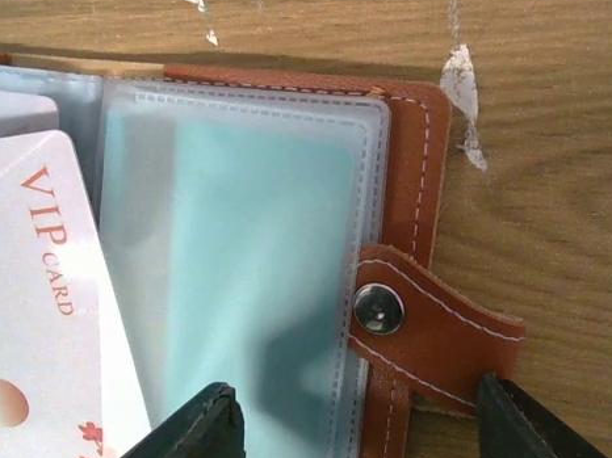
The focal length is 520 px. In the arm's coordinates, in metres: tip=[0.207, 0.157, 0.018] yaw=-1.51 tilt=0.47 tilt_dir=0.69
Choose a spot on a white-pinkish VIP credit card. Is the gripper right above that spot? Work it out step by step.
White-pinkish VIP credit card: at (38, 396)
Spot straight below the gripper: (365, 404)
Error right in the picture ~ -0.073 m
Error up in the picture ~ -0.004 m
Picture right, in the arm's axes = (cos(yaw), sin(yaw)) = (cos(-1.51), sin(-1.51)) = (0.061, -0.998)
Picture up, in the arm's axes = (-sin(yaw), cos(yaw)) = (0.998, 0.061)
Move = error right * picture right + error up * picture up = -0.073 * (0.061, -0.998) + (-0.004) * (0.998, 0.061) = (-0.008, 0.073) m
Goal = tip + move = (0.207, 0.157) + (-0.008, 0.073) = (0.199, 0.230) m
Distance to move = sqrt((-0.008)**2 + 0.073**2) = 0.073 m
Lined up (within 0.02 m)? 0.073 >= 0.02, so no
